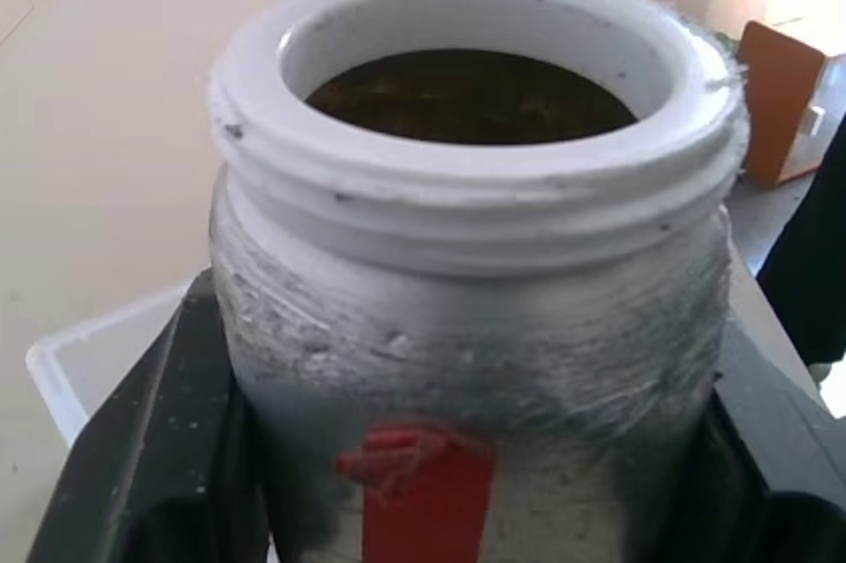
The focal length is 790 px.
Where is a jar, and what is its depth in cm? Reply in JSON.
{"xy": [505, 296], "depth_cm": 5.4}
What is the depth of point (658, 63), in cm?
6.3
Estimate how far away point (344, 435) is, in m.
0.061
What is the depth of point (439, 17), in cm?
7.0
